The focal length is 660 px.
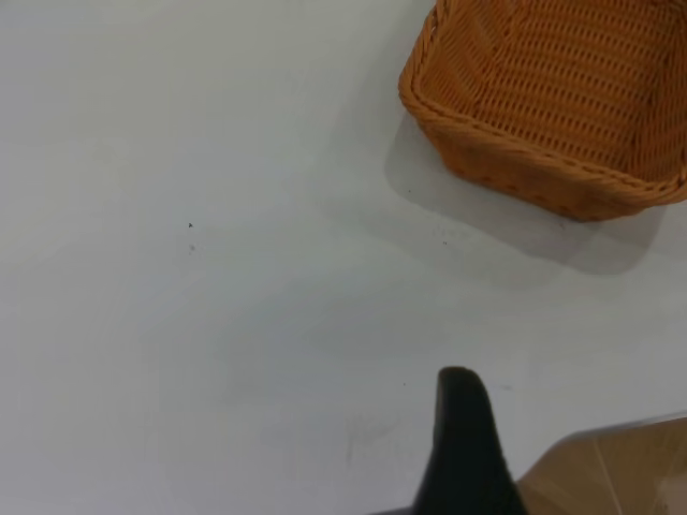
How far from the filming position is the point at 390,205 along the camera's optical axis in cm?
50.9

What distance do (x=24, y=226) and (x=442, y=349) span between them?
1.114ft

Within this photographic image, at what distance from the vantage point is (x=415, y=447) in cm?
9.7

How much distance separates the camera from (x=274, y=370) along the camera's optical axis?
45.6 cm

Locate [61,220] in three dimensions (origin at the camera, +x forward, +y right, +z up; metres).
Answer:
(0.523, -0.228, 0.036)

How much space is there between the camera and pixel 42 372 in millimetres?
468

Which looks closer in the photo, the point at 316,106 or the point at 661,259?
the point at 661,259

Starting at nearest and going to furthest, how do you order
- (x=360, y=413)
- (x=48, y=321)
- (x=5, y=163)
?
(x=360, y=413) → (x=48, y=321) → (x=5, y=163)

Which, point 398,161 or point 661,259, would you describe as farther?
point 398,161

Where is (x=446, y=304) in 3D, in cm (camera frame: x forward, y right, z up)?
(46.9, 6.8, -2.8)

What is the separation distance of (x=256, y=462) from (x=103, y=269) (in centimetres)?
19.1

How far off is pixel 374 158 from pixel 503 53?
0.448 feet

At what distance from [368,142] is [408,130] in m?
0.03

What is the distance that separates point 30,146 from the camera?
0.56m

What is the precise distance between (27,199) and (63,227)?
0.04 metres

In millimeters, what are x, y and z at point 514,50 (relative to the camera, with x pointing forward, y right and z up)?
(539, 133, 175)

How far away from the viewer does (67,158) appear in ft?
1.80

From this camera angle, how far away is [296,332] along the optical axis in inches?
18.41

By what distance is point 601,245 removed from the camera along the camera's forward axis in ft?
1.58

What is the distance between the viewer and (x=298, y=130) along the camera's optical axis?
0.55 metres

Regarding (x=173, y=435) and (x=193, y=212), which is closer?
(x=173, y=435)

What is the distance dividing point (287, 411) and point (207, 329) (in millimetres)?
85

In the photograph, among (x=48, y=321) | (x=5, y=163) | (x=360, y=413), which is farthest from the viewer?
(x=5, y=163)
